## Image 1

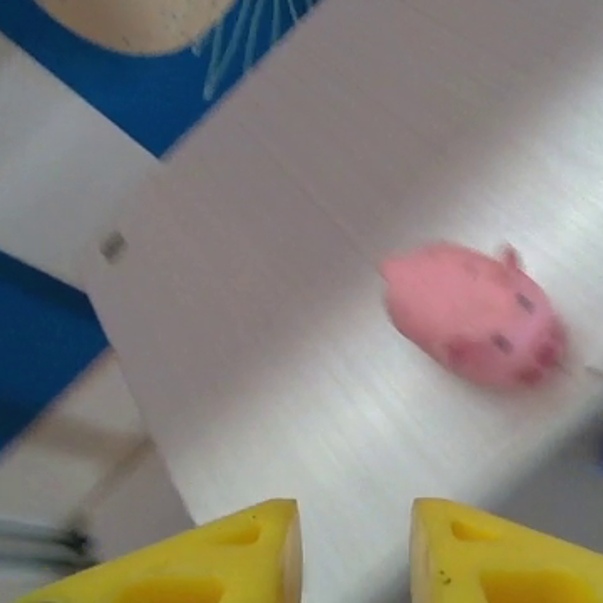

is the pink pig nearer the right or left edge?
right
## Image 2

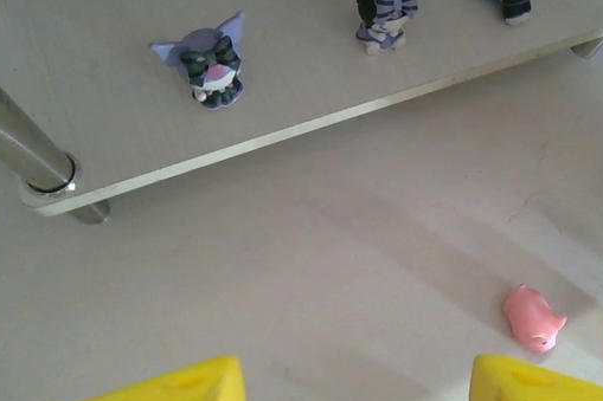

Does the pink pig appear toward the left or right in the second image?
right
